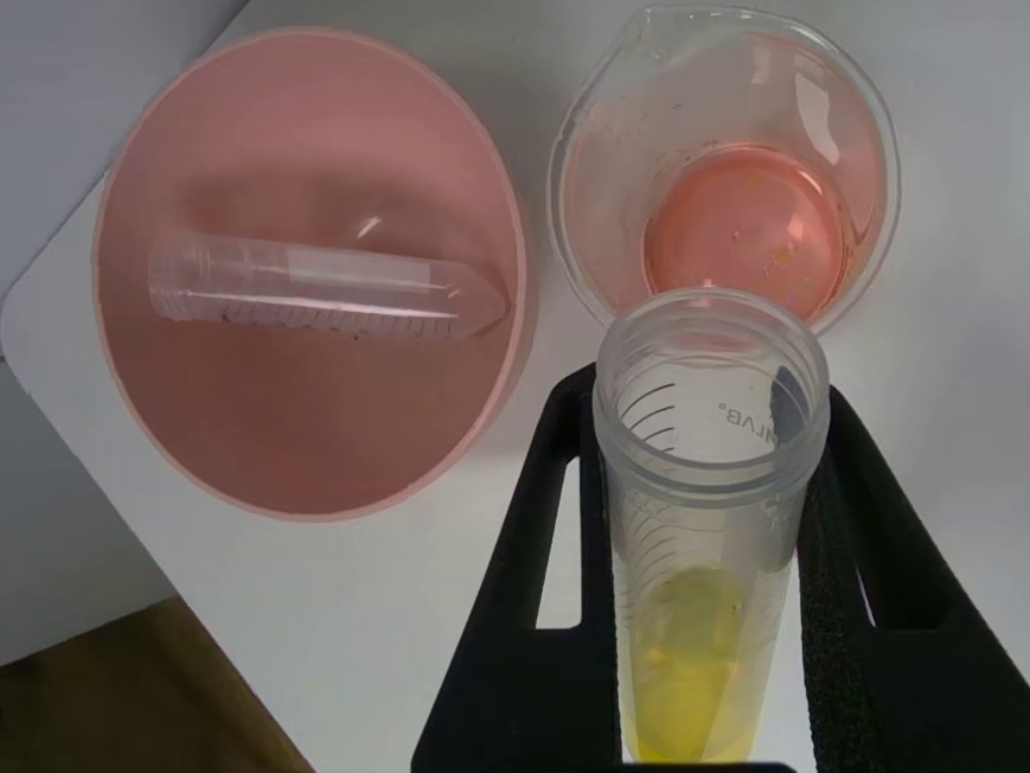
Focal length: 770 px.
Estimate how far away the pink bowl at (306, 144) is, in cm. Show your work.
True size: about 14.1 cm
Edges: (98, 306), (524, 241)
Apparent size = sqrt((524 - 98)^2 + (306 - 241)^2) = 431 px
Depth = focal length * true size / apparent size = 770 * 14.1 / 431 = 25.2 cm
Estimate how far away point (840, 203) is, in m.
0.269
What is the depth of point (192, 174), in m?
0.259
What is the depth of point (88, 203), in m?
0.335
